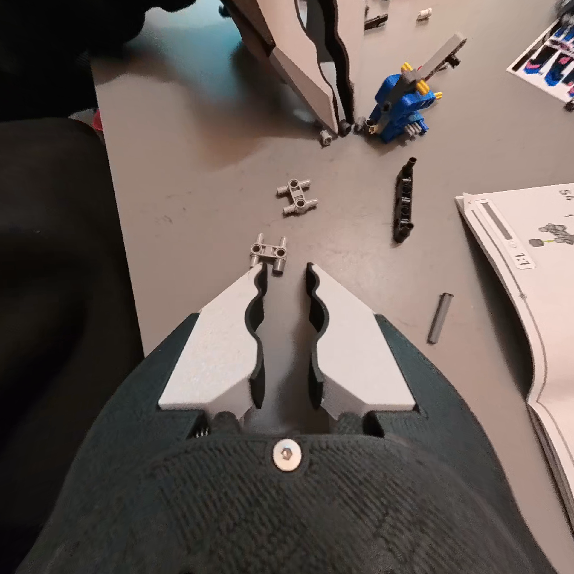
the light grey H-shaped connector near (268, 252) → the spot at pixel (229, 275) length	30 mm
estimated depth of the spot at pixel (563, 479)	118 mm
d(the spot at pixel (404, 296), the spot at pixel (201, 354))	126 mm
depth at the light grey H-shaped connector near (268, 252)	156 mm
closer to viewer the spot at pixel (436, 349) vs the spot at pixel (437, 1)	The spot at pixel (436, 349)
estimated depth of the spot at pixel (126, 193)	178 mm
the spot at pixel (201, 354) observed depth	76 mm
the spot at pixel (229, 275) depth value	159 mm
